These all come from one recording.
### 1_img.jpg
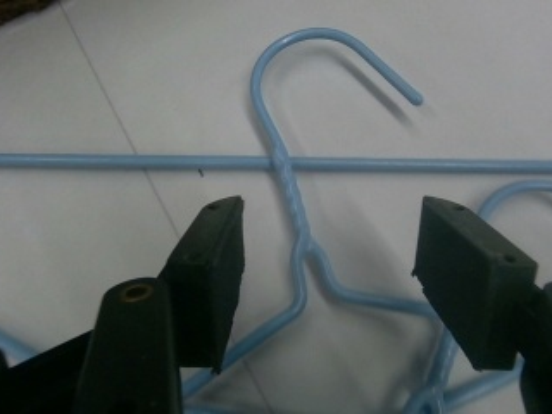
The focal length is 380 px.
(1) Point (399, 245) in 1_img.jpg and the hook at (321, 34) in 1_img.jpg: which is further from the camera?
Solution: the hook at (321, 34) in 1_img.jpg
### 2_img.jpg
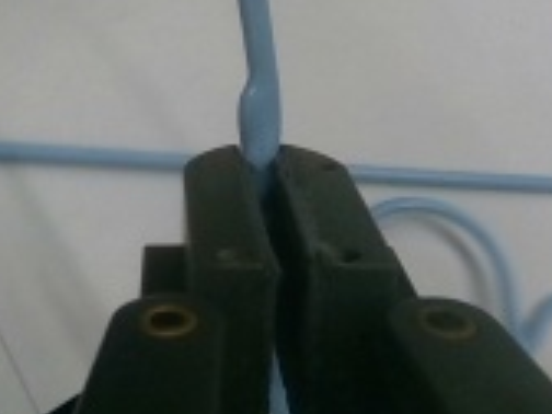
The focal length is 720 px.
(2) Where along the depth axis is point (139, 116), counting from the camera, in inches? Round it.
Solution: 8 in
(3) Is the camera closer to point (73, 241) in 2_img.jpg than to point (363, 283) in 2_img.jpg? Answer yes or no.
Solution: no
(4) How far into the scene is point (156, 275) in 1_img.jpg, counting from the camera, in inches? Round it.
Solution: 5 in
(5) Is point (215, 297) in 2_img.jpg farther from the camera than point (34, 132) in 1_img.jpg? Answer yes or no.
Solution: no
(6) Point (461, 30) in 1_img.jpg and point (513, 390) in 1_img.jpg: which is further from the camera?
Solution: point (461, 30) in 1_img.jpg
